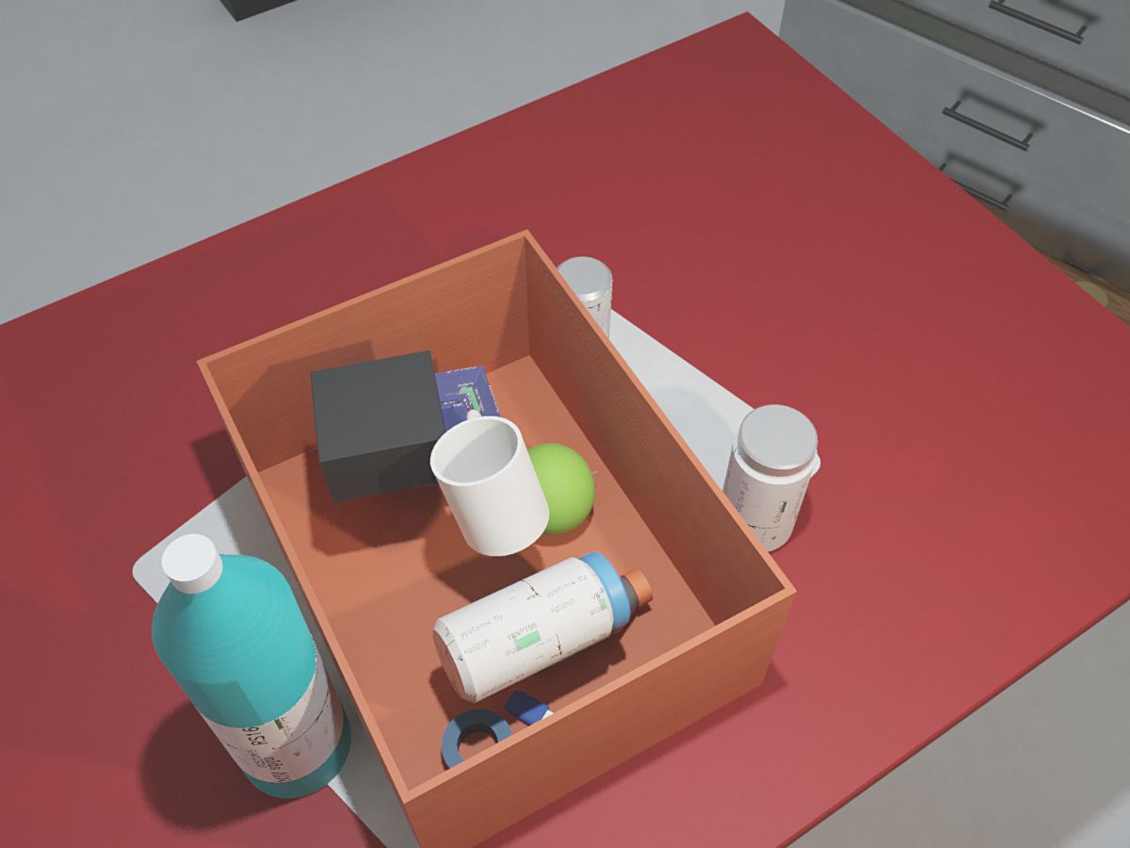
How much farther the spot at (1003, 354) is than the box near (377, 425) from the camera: 26.1 centimetres.
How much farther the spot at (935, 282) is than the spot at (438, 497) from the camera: 15.7 centimetres.
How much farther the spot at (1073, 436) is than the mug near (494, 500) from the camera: 24.8 centimetres.
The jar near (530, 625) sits 82.3 centimetres from the camera.
